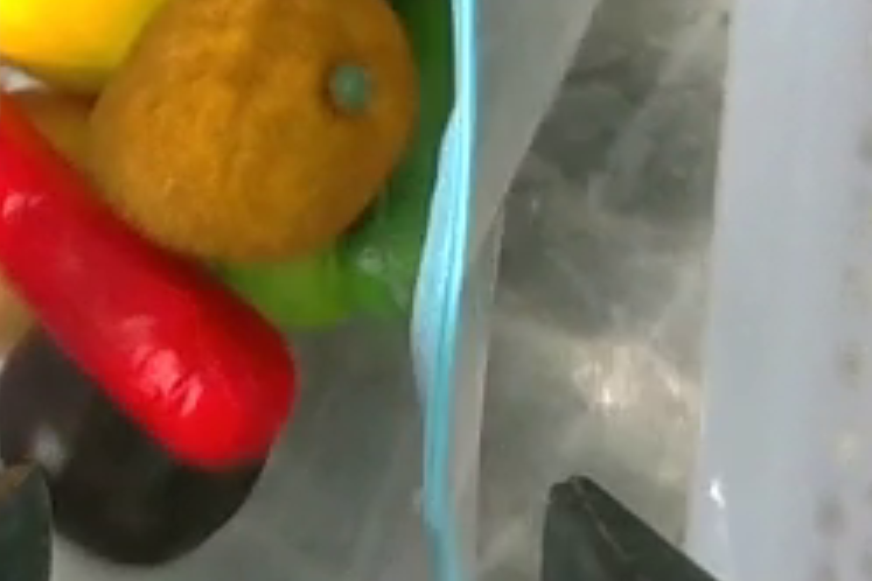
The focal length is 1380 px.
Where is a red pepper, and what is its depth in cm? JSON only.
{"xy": [148, 327], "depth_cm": 26.9}
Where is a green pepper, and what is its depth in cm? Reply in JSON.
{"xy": [365, 274], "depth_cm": 28.6}
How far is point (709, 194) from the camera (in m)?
0.288
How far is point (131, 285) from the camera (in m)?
0.272
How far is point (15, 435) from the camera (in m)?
0.309
